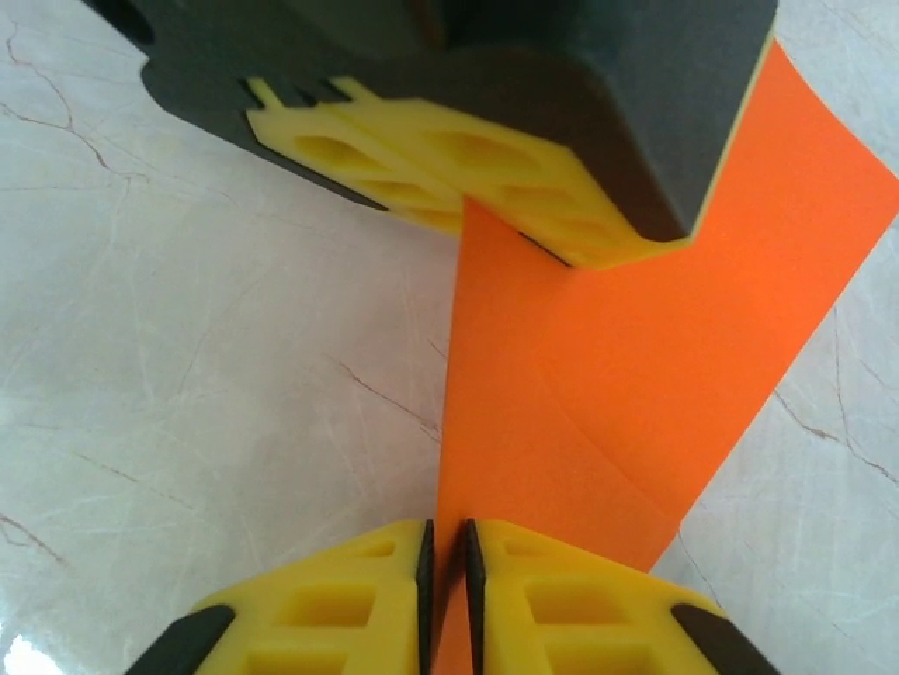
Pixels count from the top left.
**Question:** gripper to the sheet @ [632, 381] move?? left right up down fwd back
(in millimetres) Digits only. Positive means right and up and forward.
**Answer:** (44, 5, 46)

